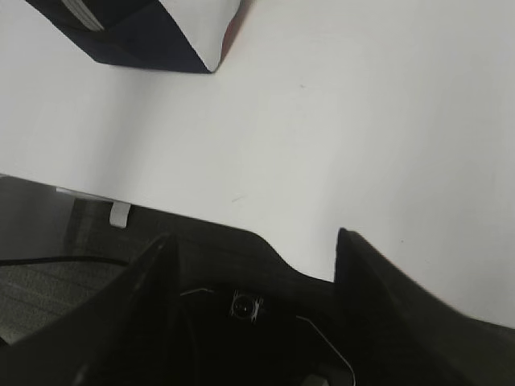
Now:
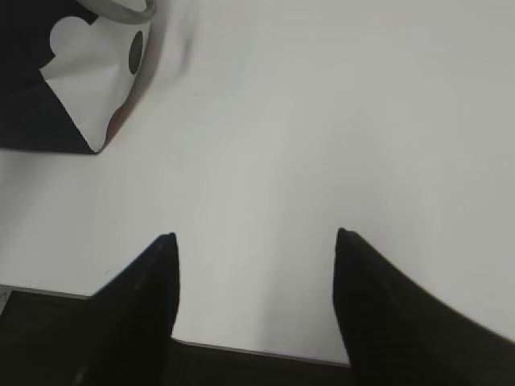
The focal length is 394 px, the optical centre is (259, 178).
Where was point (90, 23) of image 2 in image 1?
out of view
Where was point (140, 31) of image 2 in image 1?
out of view
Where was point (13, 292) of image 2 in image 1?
[151, 213]
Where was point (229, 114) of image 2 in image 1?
[358, 19]
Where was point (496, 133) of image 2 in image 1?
out of view
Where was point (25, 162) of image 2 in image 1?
[146, 82]
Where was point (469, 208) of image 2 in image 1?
out of view
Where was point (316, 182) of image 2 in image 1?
[466, 110]
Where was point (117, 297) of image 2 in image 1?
on the gripper
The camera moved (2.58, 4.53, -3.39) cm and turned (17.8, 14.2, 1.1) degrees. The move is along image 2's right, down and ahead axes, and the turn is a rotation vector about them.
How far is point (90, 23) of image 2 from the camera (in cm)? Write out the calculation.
Match in image 1: out of view, so can't triangulate
Depth: about 36.5 cm
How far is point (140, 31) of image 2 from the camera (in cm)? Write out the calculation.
Match in image 1: out of view, so can't triangulate
Depth: about 44.1 cm
